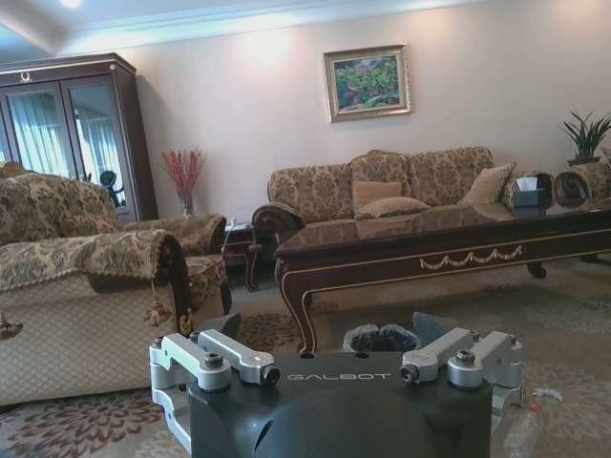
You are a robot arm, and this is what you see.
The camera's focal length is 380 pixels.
Operator: Report the depth value at the trash bin at x=381, y=338. (Unit: metres) Reply in plain English.
Robot: About 1.24 meters.
Operator: Next: the bottle at x=532, y=424 or the table at x=439, y=243, which is closer to the camera? Reply in plain English.
Robot: The bottle is closer.
Operator: If I drew a straight line from the table at x=439, y=243 to the trash bin at x=381, y=338, how long would it be in metres? Reply in plain English.
Robot: Close to 0.58 meters.
Operator: Check whether the distance from the camera to the spot at pixel x=300, y=29 exceeds 7 meters.
Robot: No
Operator: 1.4 meters: is the spot at pixel x=344, y=21 farther than that from the camera?
Robot: Yes
Operator: What's the distance from my viewpoint to the spot at pixel x=171, y=94 in metres? Reply in plain English.
Robot: Close to 3.56 meters.
